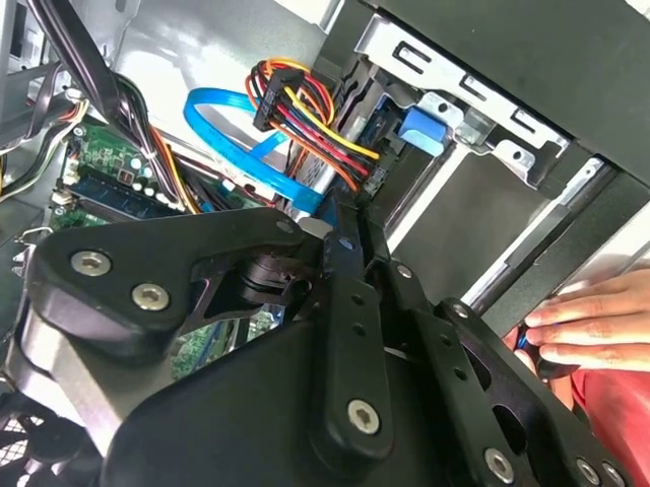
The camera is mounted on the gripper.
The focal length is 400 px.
Estimate depth: point (612, 29). Use centimetres. Tell me briefly. -> Along the camera's viewing axis, point (612, 29) is 12 cm out.
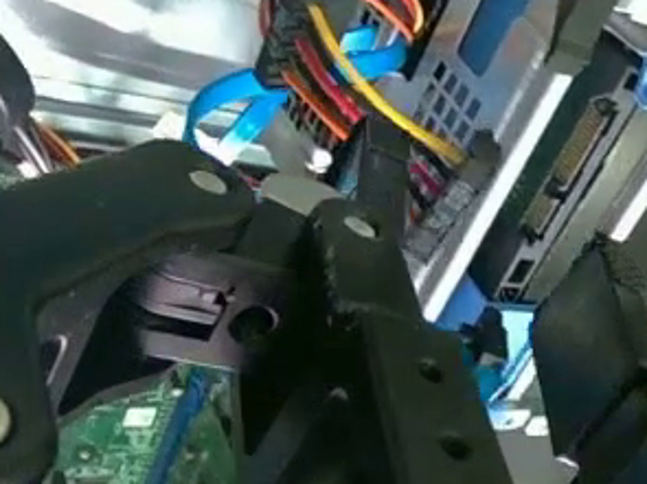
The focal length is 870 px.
Estimate depth: point (69, 287). Use centimetres. Tell me briefly. -> Along the camera's viewing axis, point (69, 287) is 8 cm out.
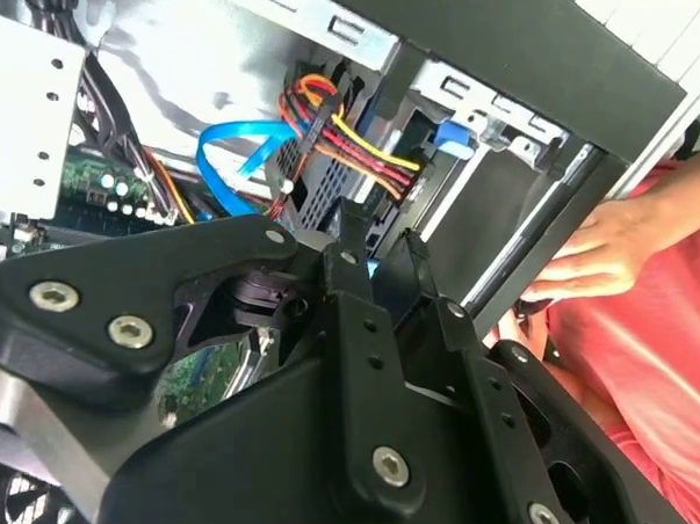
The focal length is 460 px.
Estimate depth: point (201, 168). Use centimetres. Tell me briefly. -> Along the camera's viewing axis, point (201, 168) is 18 cm out.
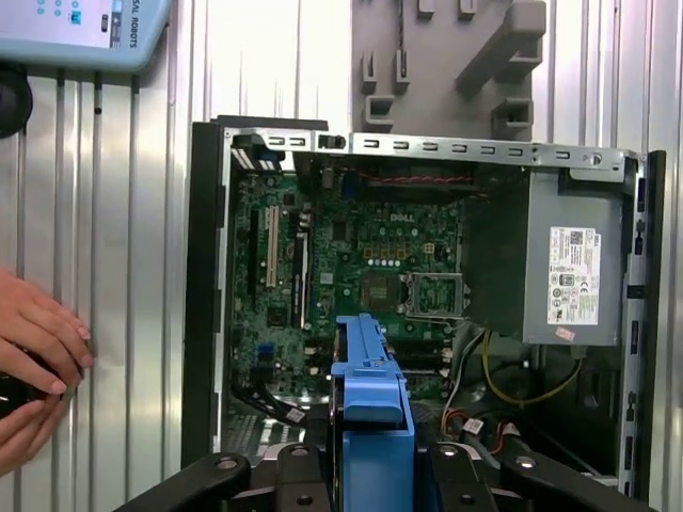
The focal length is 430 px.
Estimate depth: point (374, 412). Use centimetres. Tell me briefly. -> Along the camera's viewing axis, point (374, 412) is 13 cm out.
